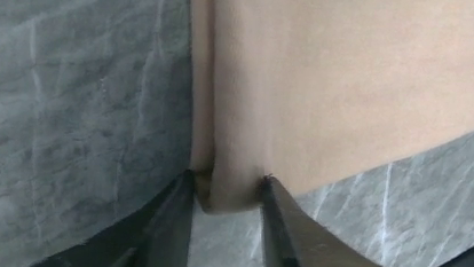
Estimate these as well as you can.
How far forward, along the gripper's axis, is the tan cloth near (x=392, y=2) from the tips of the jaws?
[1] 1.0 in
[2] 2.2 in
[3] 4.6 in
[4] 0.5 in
2
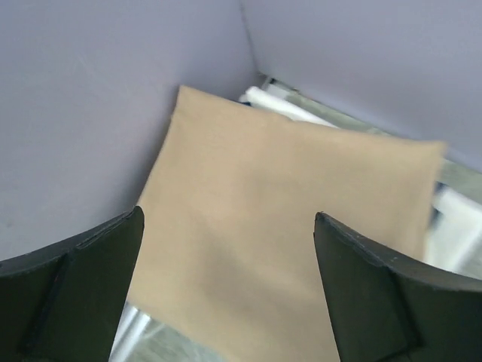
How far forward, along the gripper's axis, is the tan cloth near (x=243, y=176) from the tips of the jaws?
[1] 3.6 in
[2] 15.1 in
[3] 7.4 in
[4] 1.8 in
1
